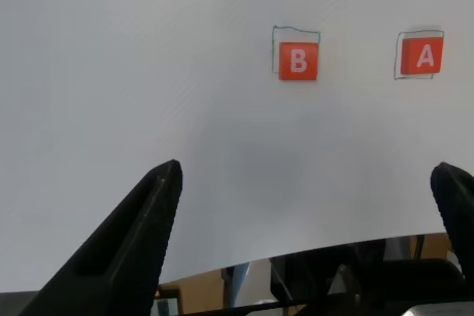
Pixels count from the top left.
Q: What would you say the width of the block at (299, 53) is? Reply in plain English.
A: 3.0 cm, roughly.
